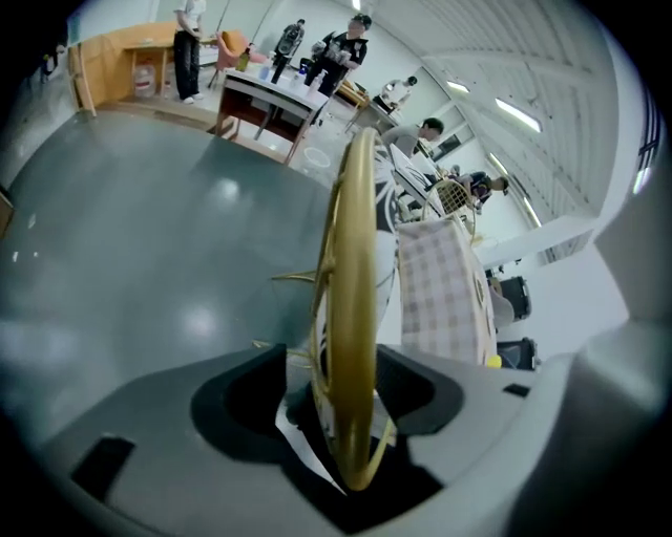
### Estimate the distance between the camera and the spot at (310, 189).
about 1037 mm

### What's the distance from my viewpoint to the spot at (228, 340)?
about 541 mm

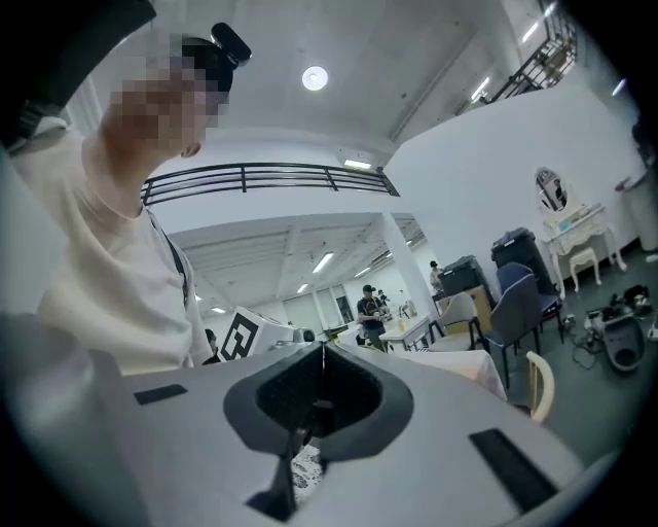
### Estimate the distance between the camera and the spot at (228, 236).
about 2095 mm

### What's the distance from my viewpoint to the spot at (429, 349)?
about 1207 mm

